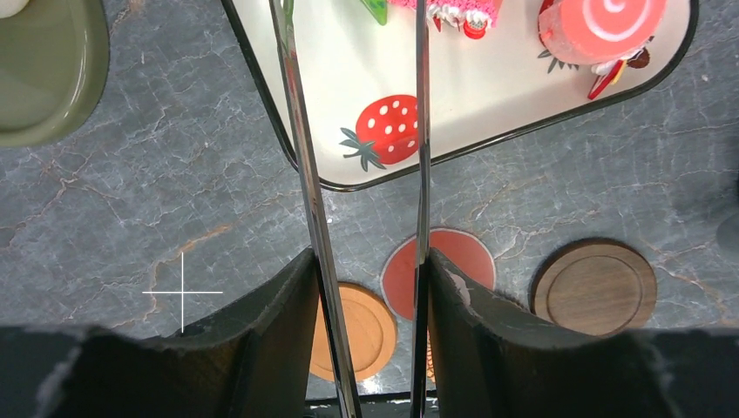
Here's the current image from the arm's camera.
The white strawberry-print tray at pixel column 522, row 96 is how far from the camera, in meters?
Around 0.249 meters

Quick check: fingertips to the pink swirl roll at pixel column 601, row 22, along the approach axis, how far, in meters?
Around 0.127 meters

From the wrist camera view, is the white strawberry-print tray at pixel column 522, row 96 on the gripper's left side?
No

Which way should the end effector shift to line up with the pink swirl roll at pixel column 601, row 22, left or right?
Right

